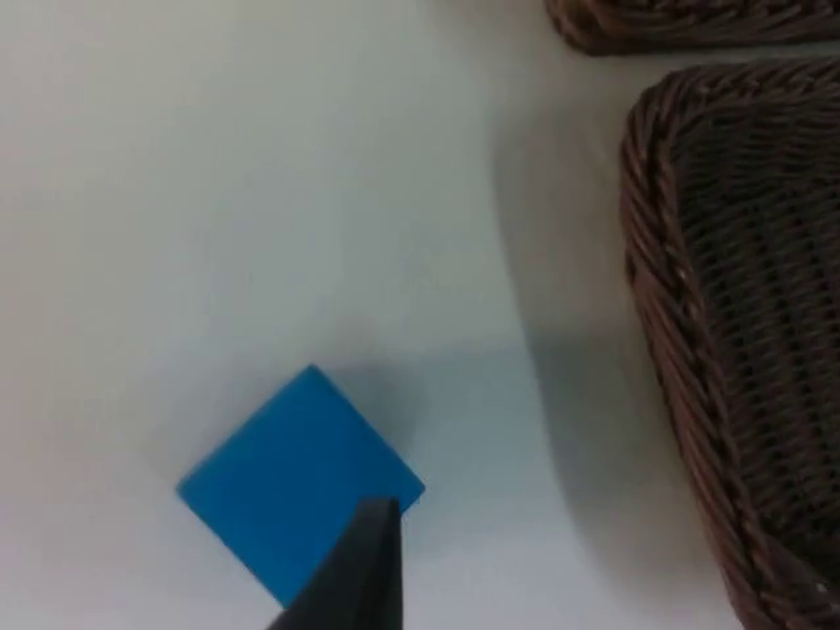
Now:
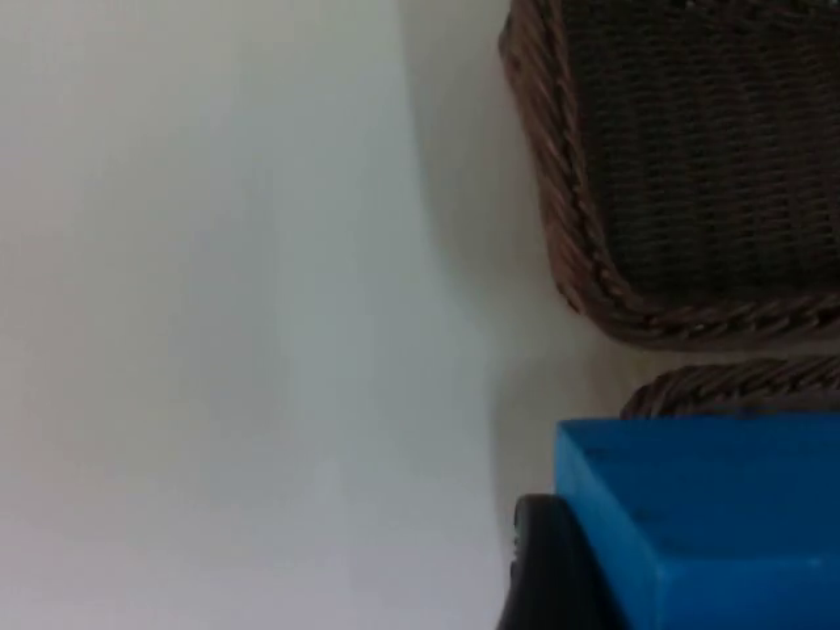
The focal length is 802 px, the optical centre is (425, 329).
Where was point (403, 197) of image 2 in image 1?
out of view
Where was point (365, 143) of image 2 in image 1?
out of view
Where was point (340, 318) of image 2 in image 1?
[327, 61]
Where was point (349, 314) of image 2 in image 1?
[336, 56]
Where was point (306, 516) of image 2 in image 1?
[309, 262]
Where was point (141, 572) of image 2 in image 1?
[142, 316]
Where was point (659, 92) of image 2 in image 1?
out of view
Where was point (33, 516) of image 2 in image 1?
[22, 259]
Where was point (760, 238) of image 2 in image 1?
out of view
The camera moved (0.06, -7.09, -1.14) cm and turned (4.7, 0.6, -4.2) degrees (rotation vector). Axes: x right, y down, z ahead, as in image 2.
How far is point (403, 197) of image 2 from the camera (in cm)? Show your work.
Same point in image 1: out of view, so can't triangulate
Depth by eye ≈ 33.0 cm
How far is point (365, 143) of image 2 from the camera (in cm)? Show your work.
Same point in image 1: out of view, so can't triangulate
Depth by eye ≈ 33.0 cm
